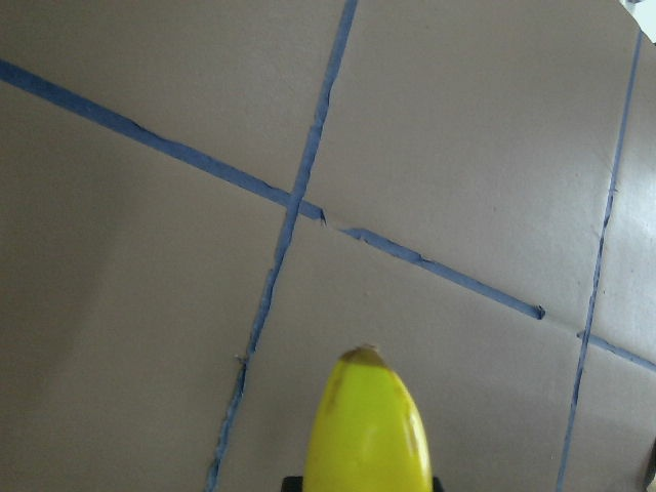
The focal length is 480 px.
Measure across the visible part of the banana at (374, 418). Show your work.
Physical span ~ 3.1 cm
Opposite edges: (316, 418), (420, 418)
Apparent span = 420 - 316 = 104 px
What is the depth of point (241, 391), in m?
0.310
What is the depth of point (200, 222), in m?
0.295
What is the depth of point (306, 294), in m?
0.337
